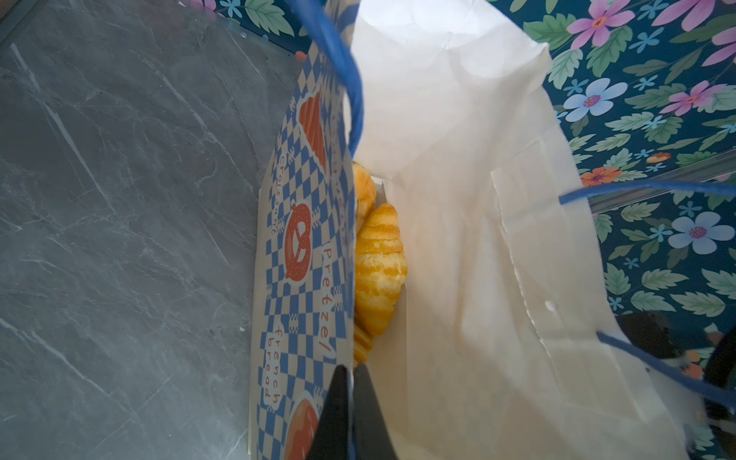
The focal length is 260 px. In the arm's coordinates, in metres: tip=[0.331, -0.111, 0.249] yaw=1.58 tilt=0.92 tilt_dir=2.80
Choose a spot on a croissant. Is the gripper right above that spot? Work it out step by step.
Croissant: pixel (378, 266)
Going straight down, the gripper lands at: (328, 372)
Gap right in the image ≈ 0.096 m
Gap up in the image ≈ 0.083 m
Image right, in the arm's axes = (cos(yaw), sin(yaw)) = (cos(1.58), sin(1.58)) = (-0.009, 1.000)
Image up, in the arm's axes = (-sin(yaw), cos(yaw)) = (-1.000, -0.009)
Move = gap right × image right + gap up × image up = 0.096 × (-0.009, 1.000) + 0.083 × (-1.000, -0.009) = (-0.084, 0.095) m
Goal = tip + move = (0.331, -0.111) + (-0.084, 0.095) = (0.247, -0.016) m
Length of the move = √((-0.084)² + 0.095²) = 0.127 m
Lined up (within 0.02 m)? 0.127 ≥ 0.02, so no
